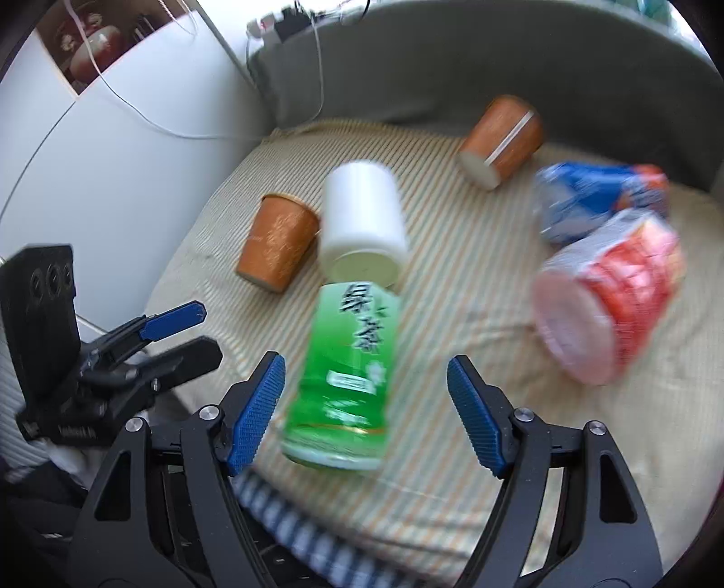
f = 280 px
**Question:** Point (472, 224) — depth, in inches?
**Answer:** Around 9.4 in.

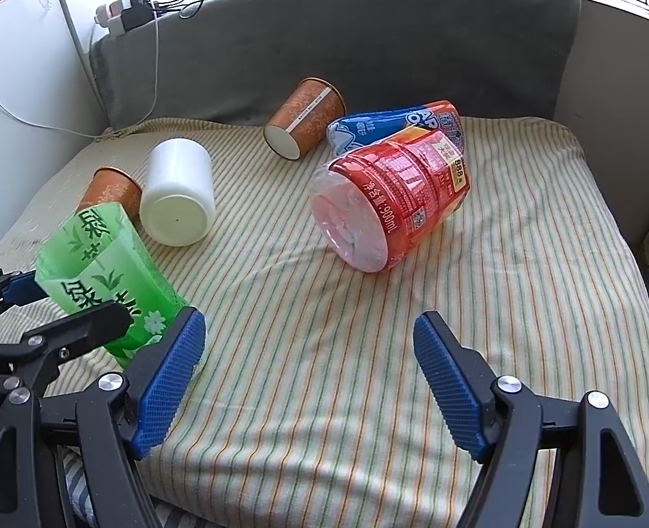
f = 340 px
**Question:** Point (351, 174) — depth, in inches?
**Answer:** Around 7.7 in.

